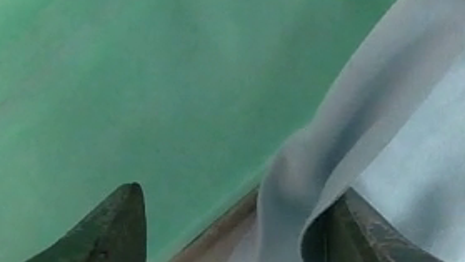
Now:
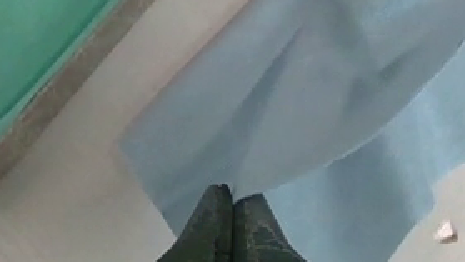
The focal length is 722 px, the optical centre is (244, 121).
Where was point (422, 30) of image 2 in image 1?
out of view
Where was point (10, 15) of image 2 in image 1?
[59, 228]
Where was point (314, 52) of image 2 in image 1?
out of view
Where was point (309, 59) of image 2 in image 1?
out of view
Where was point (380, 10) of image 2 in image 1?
out of view
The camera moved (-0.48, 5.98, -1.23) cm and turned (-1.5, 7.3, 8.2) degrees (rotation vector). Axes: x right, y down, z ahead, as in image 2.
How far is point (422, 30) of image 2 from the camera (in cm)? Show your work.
In image 1: out of view, so can't triangulate
Depth: about 17.0 cm
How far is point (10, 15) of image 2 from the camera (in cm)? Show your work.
In image 1: (59, 228)
Lens distortion: small
Without the rotation = (59, 228) rotated by (1.5, -7.3, -8.2) degrees = (-25, 246)
Shift in y = 246 - 15 = 231 px
Pixels from centre = 246 - 121 = 125 px
Depth = (focal length * move down - pixels from centre * move ahead) / shift = (722 * 5.98 - 125 * (-1.23)) / 231 = (4317.56 - (-153.75)) / 231 = 4471.31 / 231 = 19.4 cm
